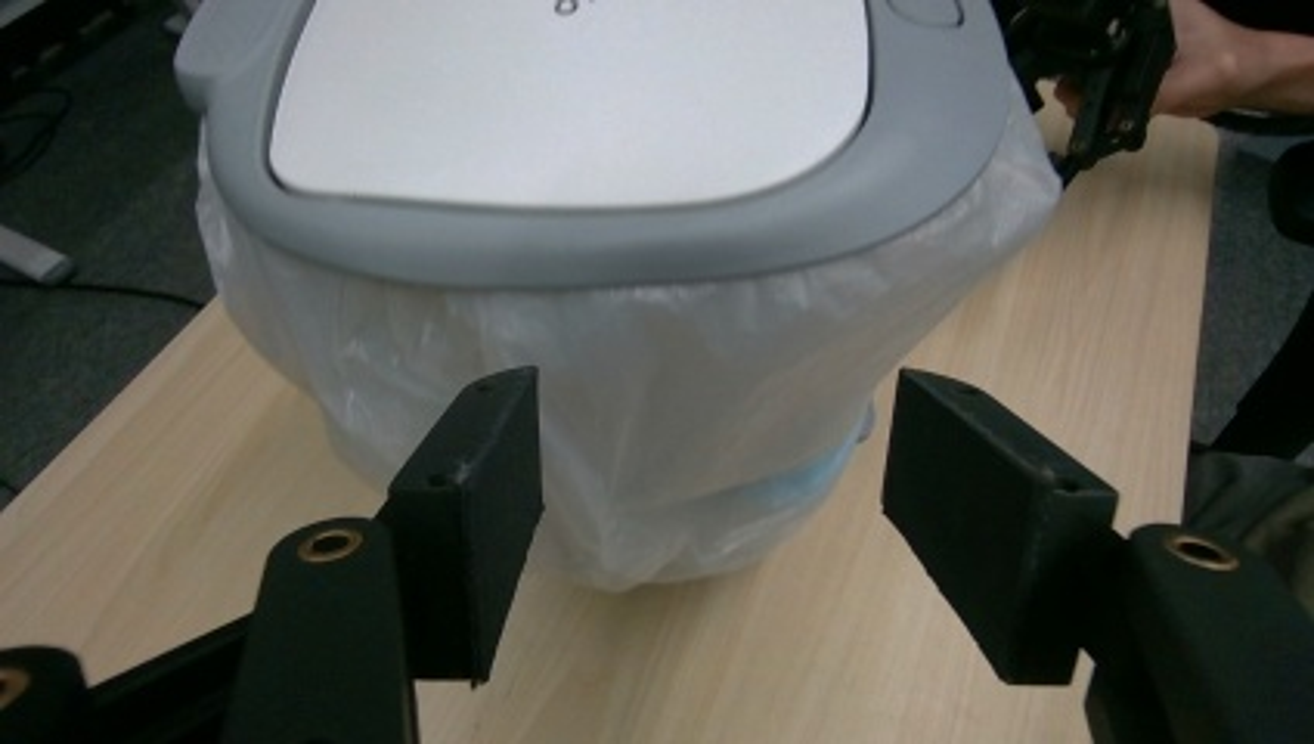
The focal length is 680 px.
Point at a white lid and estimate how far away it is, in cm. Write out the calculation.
Pixel: (550, 103)
Endpoints: (280, 103), (866, 103)
Size in the image = 866 - 280 = 586 px
Physical size ≈ 14.3 cm
Distance from the camera = focal length × physical size / size in the image = 680 × 14.3 / 586 = 16.6 cm
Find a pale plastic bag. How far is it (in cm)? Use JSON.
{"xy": [708, 379], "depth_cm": 16.1}
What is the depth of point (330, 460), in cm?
39.3
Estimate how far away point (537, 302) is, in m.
0.146
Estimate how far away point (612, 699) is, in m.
0.320
